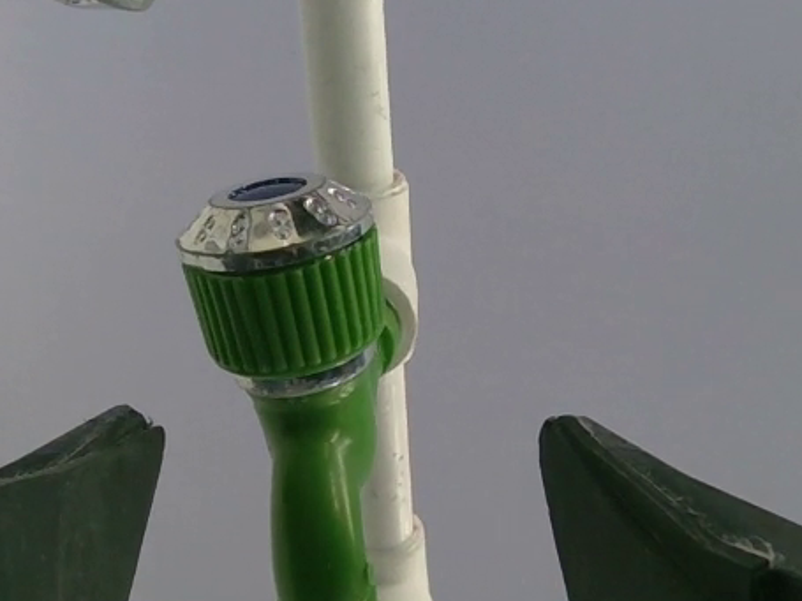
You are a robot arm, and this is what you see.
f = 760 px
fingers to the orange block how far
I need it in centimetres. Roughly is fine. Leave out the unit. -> Not in this picture.
Find a green tap. Give the pixel, then the depth in centimetres. -> (304, 425), 15cm
